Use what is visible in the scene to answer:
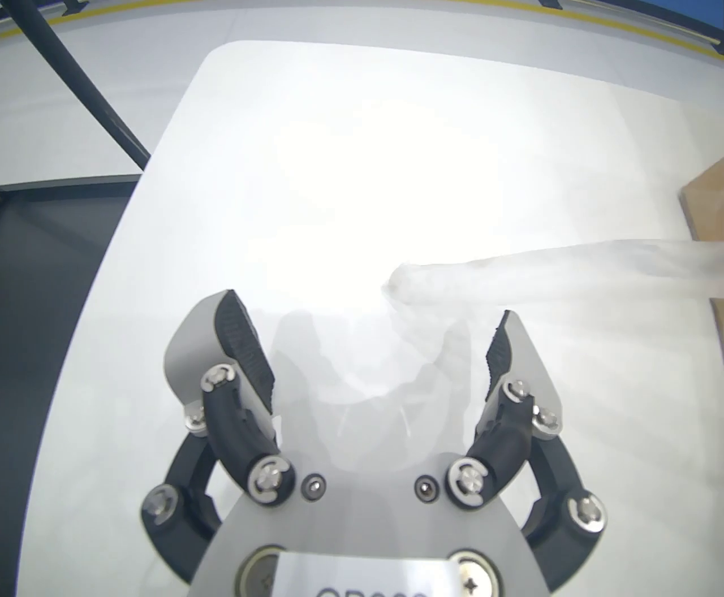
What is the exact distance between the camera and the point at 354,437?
13.6 centimetres

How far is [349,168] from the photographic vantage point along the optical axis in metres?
0.19

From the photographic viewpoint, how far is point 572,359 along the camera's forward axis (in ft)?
0.50

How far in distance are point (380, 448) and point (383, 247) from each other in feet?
0.38

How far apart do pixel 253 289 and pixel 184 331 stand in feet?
0.26

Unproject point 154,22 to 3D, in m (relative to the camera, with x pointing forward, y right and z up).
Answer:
(1.275, -1.149, 1.471)

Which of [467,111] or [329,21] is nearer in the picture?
[467,111]

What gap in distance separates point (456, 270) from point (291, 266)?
0.10m

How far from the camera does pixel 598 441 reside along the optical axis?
13.7cm

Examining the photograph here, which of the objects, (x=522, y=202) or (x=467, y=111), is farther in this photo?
(x=467, y=111)

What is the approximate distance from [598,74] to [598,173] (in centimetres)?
174.2

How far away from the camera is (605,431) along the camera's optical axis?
139 millimetres

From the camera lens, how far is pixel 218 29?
1.25 meters

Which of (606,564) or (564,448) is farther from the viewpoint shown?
(606,564)

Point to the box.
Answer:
[704, 198]

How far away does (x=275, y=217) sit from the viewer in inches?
6.98

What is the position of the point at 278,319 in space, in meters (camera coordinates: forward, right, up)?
(0.155, -0.052, -0.012)

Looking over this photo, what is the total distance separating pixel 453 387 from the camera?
146mm
